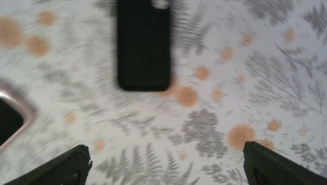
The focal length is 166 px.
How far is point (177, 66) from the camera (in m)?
0.233
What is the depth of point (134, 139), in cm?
24.4
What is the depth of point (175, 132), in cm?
24.5
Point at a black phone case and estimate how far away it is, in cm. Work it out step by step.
Position in the image: (143, 46)
Edge pixels: (116, 45), (170, 45)
Apparent size = 170 - 116 = 54 px
Actual size ≈ 7.2 cm
Distance = focal length × actual size / apparent size = 166 × 7.2 / 54 = 22.1 cm
